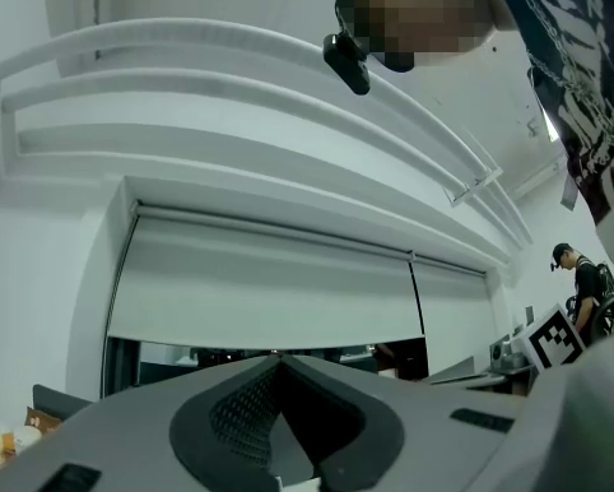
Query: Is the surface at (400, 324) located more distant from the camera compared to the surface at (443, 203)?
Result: nope
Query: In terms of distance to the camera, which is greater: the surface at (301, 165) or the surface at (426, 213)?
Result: the surface at (426, 213)
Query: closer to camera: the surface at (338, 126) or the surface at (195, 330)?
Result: the surface at (195, 330)
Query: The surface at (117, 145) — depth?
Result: around 589 millimetres
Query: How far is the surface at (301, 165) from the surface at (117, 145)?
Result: around 887 millimetres
